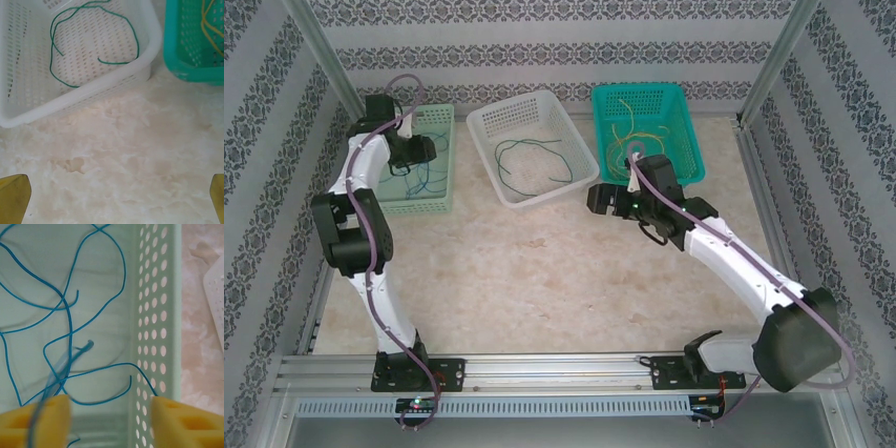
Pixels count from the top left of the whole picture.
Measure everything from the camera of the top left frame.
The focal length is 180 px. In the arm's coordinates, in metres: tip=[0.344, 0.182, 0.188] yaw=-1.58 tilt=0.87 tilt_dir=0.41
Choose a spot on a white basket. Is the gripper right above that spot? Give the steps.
White basket: at (63, 99)
Where the gripper would land: (177, 177)
Error right in the image ~ -0.107 m
Error up in the image ~ 0.091 m
Image right, in the arm's axes = (cos(yaw), sin(yaw)) = (cos(-1.58), sin(-1.58)) = (-0.009, -1.000)
Image up, in the arm's axes = (-sin(yaw), cos(yaw)) = (1.000, -0.009)
Move = error right * image right + error up * image up = -0.107 * (-0.009, -1.000) + 0.091 * (1.000, -0.009) = (0.092, 0.106) m
Target = tip + move = (0.344, 0.182) + (0.092, 0.106) = (0.436, 0.288) m
Distance to move = sqrt(0.092**2 + 0.106**2) = 0.140 m
Lined up (within 0.02 m)? 0.140 >= 0.02, so no
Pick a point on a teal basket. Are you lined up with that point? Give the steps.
Teal basket: at (213, 74)
Where the gripper would land: (177, 177)
Error right in the image ~ 0.055 m
Error up in the image ~ 0.086 m
Image right, in the arm's axes = (cos(yaw), sin(yaw)) = (cos(-1.58), sin(-1.58)) = (-0.009, -1.000)
Image up, in the arm's axes = (-sin(yaw), cos(yaw)) = (1.000, -0.009)
Move = error right * image right + error up * image up = 0.055 * (-0.009, -1.000) + 0.086 * (1.000, -0.009) = (0.086, -0.056) m
Target = tip + move = (0.344, 0.182) + (0.086, -0.056) = (0.430, 0.126) m
Distance to move = sqrt(0.086**2 + (-0.056)**2) = 0.103 m
Lined up (within 0.02 m)? 0.103 >= 0.02, so no
